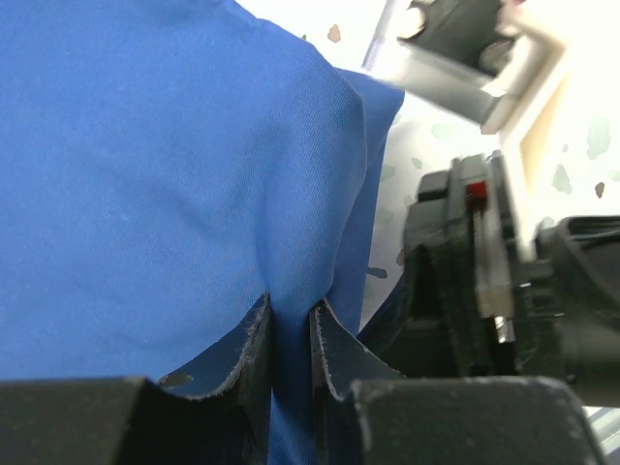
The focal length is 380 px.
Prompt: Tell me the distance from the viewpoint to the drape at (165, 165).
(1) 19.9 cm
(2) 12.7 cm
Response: (1) 19.9 cm

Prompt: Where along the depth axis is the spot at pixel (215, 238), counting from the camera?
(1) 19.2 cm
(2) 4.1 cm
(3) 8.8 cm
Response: (1) 19.2 cm

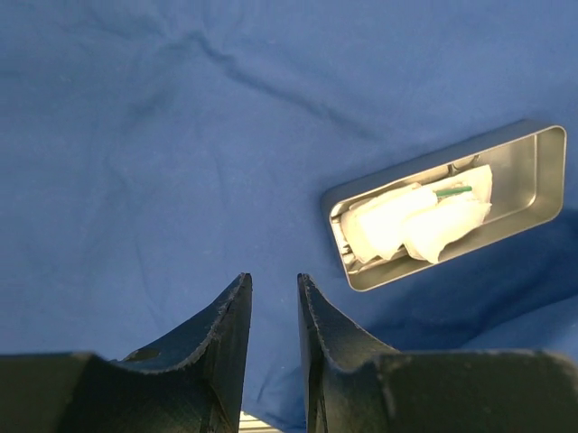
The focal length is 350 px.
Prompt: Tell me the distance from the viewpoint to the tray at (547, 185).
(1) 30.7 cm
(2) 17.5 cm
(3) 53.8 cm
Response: (1) 30.7 cm

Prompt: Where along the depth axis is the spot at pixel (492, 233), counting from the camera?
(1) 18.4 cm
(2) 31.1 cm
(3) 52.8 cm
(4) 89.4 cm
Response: (2) 31.1 cm

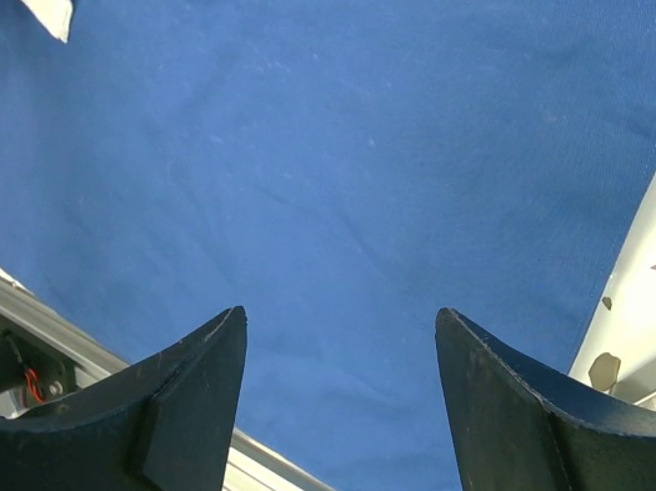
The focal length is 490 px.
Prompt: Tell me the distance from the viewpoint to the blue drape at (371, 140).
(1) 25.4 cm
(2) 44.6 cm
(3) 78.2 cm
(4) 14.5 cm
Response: (1) 25.4 cm

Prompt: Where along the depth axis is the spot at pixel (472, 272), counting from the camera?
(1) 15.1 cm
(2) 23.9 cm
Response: (2) 23.9 cm

